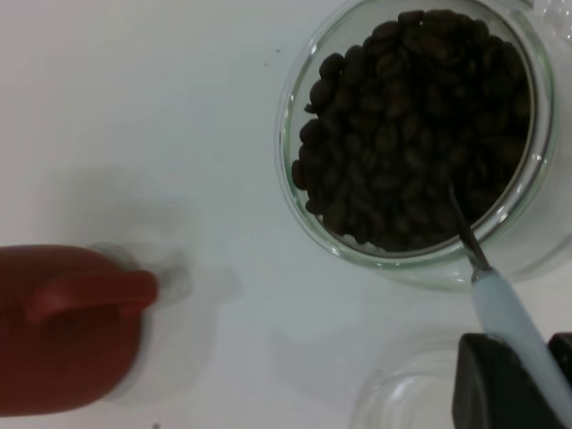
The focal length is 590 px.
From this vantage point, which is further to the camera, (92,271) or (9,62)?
(9,62)

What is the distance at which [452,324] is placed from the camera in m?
0.238

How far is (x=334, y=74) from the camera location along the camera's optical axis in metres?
0.206

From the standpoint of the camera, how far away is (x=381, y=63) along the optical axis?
194mm

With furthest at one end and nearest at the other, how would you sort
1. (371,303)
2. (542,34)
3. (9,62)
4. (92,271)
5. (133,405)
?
(9,62)
(133,405)
(92,271)
(371,303)
(542,34)

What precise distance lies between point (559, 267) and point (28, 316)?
231 millimetres

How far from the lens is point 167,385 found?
0.328 meters

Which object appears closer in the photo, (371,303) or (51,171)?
(371,303)

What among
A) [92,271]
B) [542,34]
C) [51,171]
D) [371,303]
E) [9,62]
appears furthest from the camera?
[9,62]

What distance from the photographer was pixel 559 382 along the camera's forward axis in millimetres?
119

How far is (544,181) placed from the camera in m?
0.223

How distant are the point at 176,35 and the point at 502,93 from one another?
0.220 m

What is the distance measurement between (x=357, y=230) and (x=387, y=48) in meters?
0.061

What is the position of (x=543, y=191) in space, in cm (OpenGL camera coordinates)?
(9.6, 0.9, -22.3)

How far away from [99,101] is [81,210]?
0.232 ft

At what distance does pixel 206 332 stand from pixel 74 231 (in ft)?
0.427

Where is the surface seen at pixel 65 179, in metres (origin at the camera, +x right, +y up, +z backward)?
(-0.146, 0.023, -0.395)

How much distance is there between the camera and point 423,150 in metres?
0.182

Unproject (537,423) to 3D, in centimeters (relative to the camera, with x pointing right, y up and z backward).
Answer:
(3.8, -3.1, -8.9)

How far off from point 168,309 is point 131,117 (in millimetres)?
120

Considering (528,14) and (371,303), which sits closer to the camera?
(528,14)

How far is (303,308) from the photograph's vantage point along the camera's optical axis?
0.916ft

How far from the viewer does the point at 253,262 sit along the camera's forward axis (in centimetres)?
29.9
